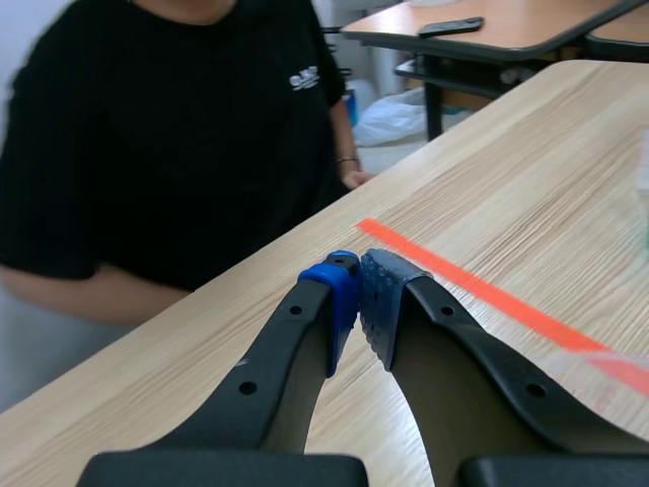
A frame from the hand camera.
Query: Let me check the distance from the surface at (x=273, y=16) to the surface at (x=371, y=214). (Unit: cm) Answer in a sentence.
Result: The segment joining the surface at (x=273, y=16) and the surface at (x=371, y=214) has a length of 31.5 centimetres.
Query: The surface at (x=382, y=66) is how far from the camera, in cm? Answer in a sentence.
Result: From the lens, the surface at (x=382, y=66) is about 255.3 centimetres away.
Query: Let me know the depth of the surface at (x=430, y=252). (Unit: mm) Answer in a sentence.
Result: Relative to the camera, the surface at (x=430, y=252) sits at a depth of 411 millimetres.
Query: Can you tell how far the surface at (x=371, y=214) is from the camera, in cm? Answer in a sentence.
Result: Measured from the camera, the surface at (x=371, y=214) is 48.4 centimetres away.
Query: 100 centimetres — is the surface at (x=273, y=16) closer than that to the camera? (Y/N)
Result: Y.
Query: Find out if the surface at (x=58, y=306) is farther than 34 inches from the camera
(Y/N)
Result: N.
